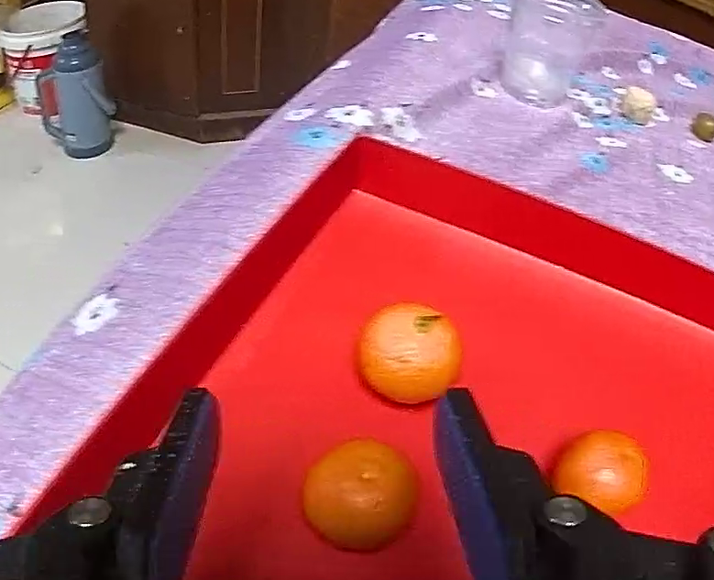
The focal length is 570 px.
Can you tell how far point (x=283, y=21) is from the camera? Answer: That's 141.1 cm.
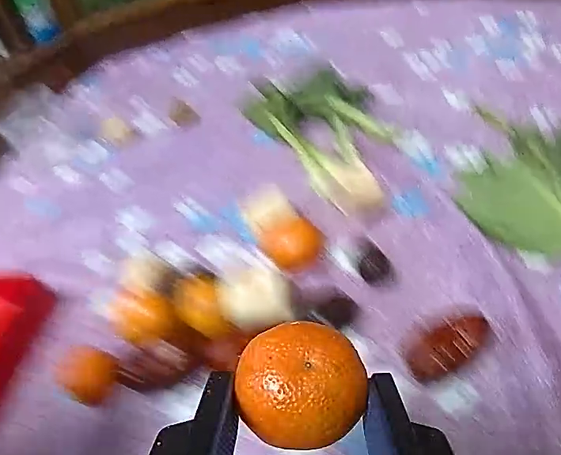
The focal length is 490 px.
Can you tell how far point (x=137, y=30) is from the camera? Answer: That's 137.8 cm.
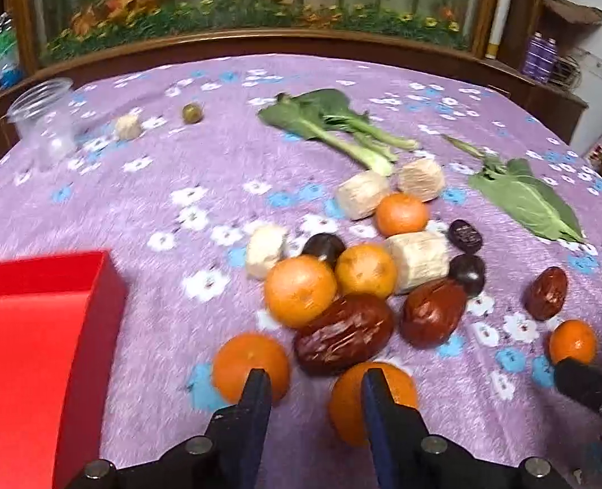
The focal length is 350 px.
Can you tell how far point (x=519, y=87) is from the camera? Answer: That's 114.2 cm.
